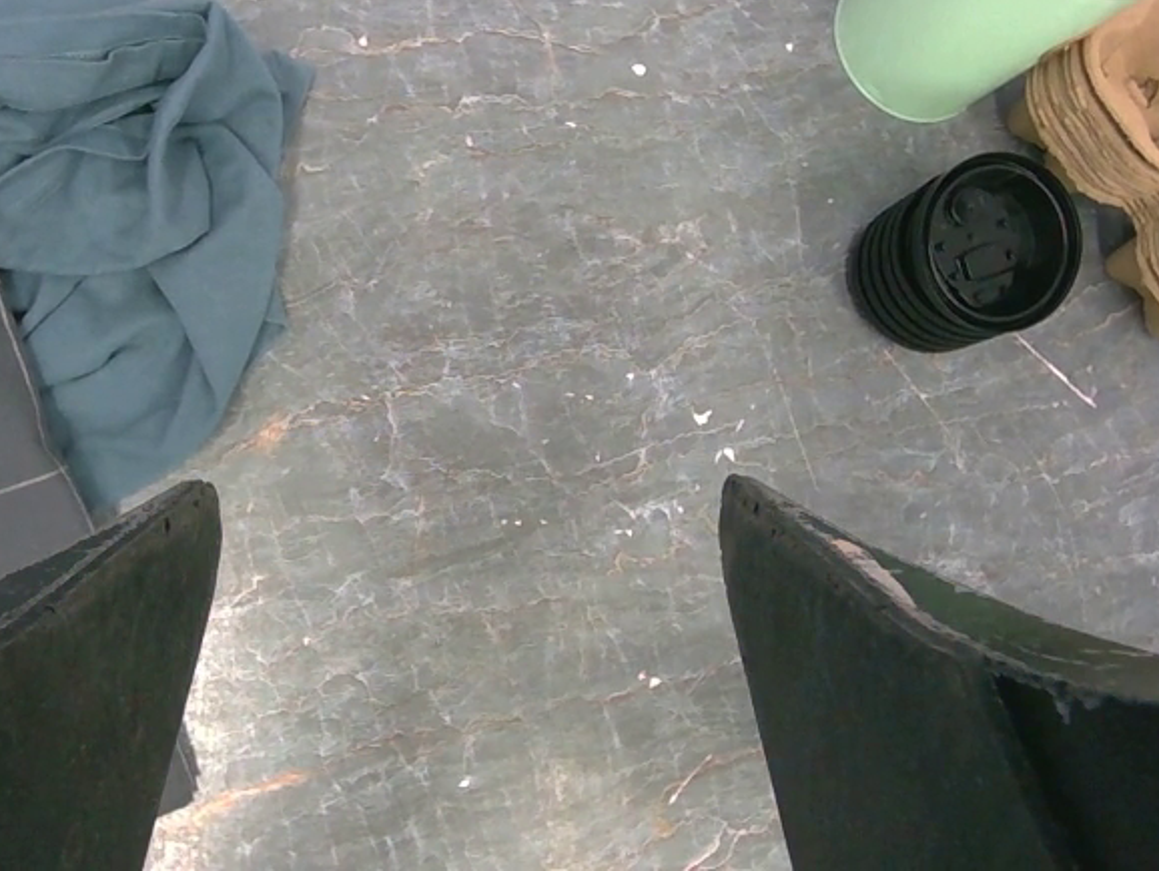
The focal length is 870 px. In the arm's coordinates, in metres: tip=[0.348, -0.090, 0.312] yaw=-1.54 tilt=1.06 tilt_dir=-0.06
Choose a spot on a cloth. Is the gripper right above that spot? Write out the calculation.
Cloth: at (89, 109)
Going straight down, the gripper lands at: (376, 530)
Error right in the image ≈ -0.130 m
Error up in the image ≈ 0.177 m
Image right, in the arm's axes = (cos(yaw), sin(yaw)) = (cos(-1.54), sin(-1.54)) = (0.031, -1.000)
Image up, in the arm's axes = (-sin(yaw), cos(yaw)) = (1.000, 0.031)
Move = error right × image right + error up × image up = -0.130 × (0.031, -1.000) + 0.177 × (1.000, 0.031) = (0.173, 0.135) m
Target = tip + move = (0.348, -0.090) + (0.173, 0.135) = (0.521, 0.045) m
Length of the move = √(0.173² + 0.135²) = 0.219 m
Lined up (within 0.02 m)? 0.219 ≥ 0.02, so no
